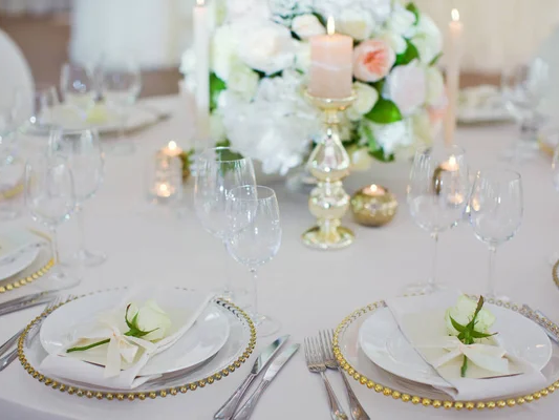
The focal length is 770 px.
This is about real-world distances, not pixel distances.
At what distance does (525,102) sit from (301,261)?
3.30 feet

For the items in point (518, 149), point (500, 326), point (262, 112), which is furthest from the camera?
point (518, 149)

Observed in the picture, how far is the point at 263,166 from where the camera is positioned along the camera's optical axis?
5.52 ft

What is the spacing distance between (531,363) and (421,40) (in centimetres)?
91

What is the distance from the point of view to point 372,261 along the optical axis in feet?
4.95

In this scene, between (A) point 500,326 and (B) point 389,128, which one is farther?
(B) point 389,128

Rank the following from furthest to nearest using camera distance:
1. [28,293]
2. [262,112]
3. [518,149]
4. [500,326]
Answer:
[518,149] > [262,112] > [28,293] > [500,326]

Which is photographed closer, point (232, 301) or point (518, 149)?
point (232, 301)

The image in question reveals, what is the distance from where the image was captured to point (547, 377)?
1042mm

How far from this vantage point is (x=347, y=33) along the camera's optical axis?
63.9 inches

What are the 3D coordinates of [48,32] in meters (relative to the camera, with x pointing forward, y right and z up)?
(7.49, -2.26, 1.74)

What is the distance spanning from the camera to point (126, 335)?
1103 millimetres

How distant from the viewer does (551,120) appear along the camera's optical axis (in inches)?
97.1

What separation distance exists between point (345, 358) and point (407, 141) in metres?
0.74

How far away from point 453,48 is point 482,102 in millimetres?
667

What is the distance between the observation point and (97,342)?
108 cm

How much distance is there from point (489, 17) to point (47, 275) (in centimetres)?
513

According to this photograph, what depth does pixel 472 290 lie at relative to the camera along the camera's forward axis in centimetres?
139

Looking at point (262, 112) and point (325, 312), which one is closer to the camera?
point (325, 312)

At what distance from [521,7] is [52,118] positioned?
449 centimetres

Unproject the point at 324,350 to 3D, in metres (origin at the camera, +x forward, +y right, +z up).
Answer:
(1.15, 0.07, -0.21)

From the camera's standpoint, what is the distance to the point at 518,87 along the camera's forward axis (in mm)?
2241

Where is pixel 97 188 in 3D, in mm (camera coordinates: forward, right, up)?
(1582, -377, 44)
